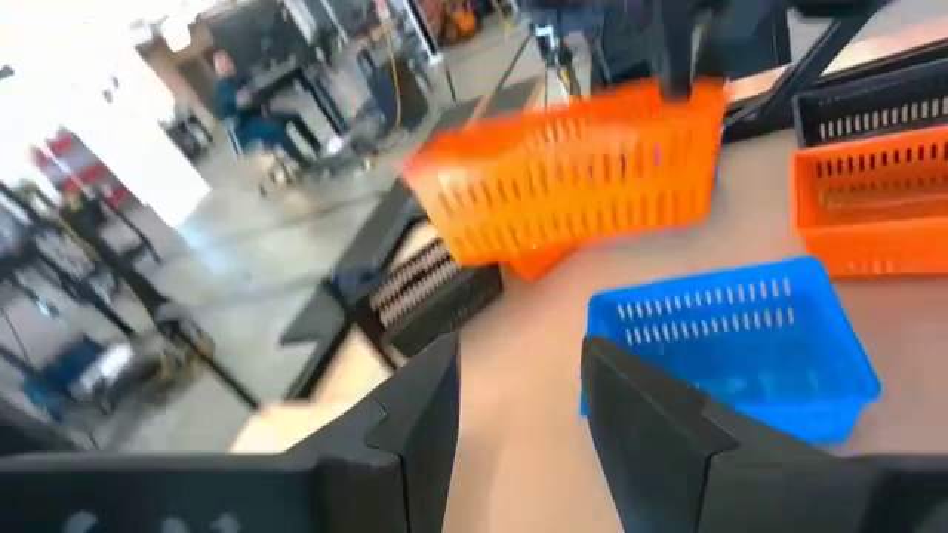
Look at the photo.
Q: To get the orange basket near x=870, y=184 out of the picture by the longest sideways route, do I slide it right or left?
a. left
b. right
A: a
Q: If a crop mistakenly cut the part of the blue basket near x=742, y=327 out of the photo, which half was kept, right or left?
a. right
b. left
A: b
Q: Which half of the photo could you skip when looking for the part of the blue basket near x=742, y=327, right or left?
a. left
b. right
A: a
